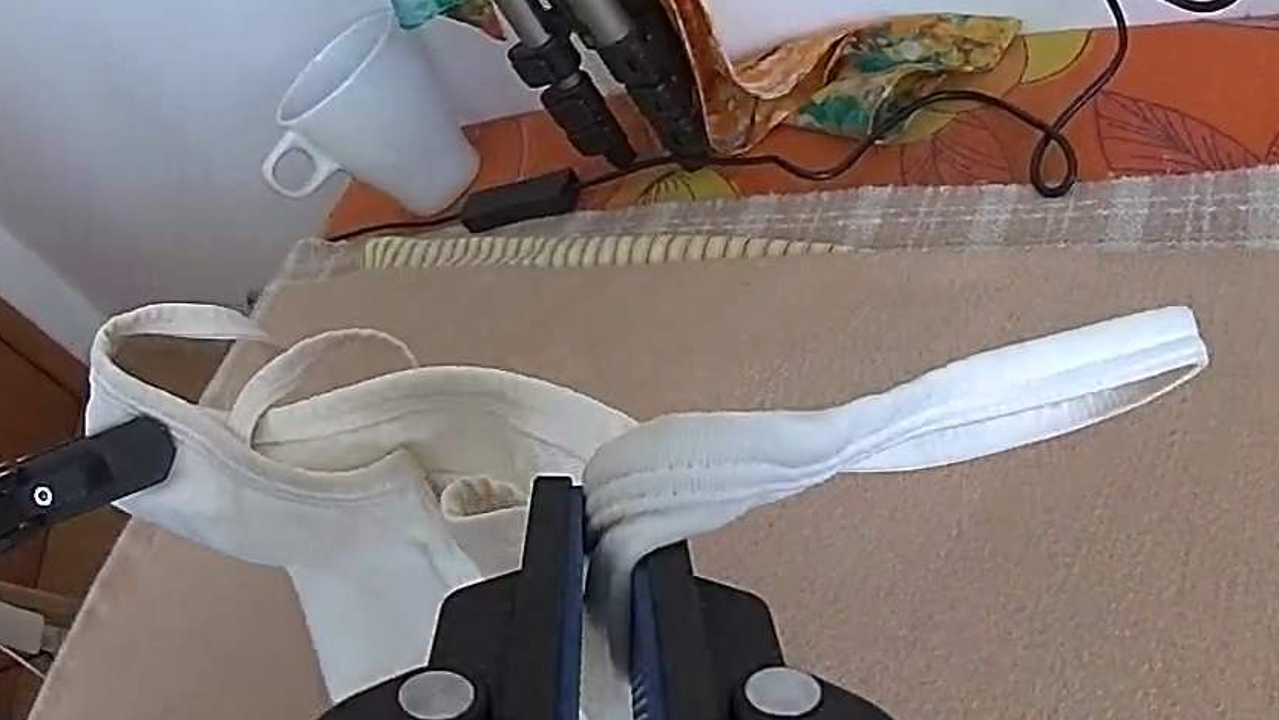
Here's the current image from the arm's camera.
Q: Where would the white mug land, bottom or top, once the image is given a quarter-turn clockwise? Format: JSON
A: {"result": "top"}
Q: Would the white mug sit on the right once the photo is rotated through 180 degrees? Format: JSON
A: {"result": "yes"}
